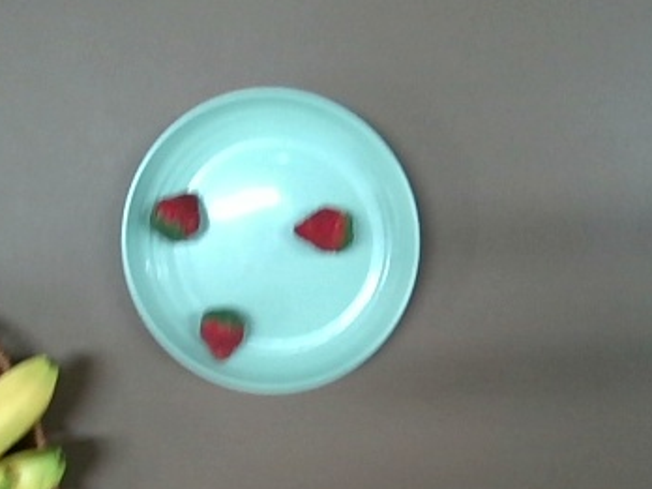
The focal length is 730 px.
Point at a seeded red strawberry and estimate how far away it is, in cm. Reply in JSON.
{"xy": [326, 227], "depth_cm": 47.4}
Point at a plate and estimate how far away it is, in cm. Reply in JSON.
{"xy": [268, 156], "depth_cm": 48.9}
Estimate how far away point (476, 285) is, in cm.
50.5
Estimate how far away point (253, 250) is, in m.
0.502
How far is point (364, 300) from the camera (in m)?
0.500
